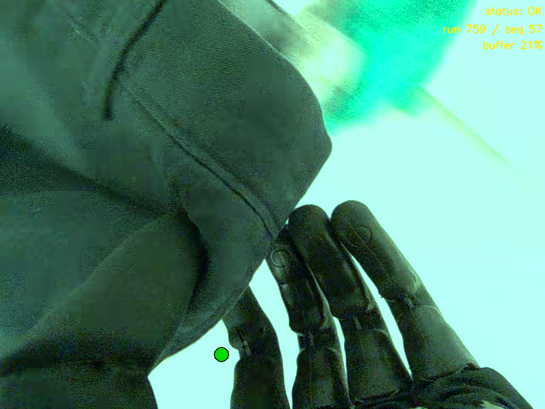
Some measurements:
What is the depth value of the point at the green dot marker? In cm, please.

62.0 centimetres.

